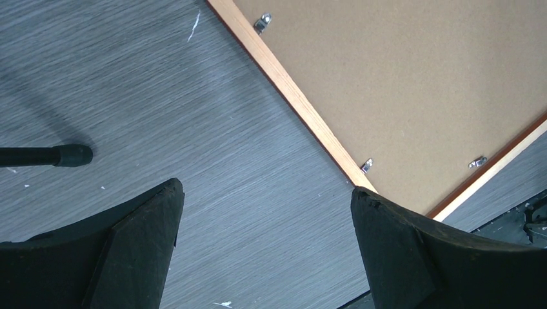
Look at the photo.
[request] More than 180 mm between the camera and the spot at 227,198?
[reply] yes
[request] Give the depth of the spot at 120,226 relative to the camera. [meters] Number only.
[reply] 0.086
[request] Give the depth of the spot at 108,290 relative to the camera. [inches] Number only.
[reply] 3.1
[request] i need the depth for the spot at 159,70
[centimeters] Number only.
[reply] 22.7
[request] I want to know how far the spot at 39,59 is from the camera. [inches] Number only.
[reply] 8.0
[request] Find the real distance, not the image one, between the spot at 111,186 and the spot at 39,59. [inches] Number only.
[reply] 4.4
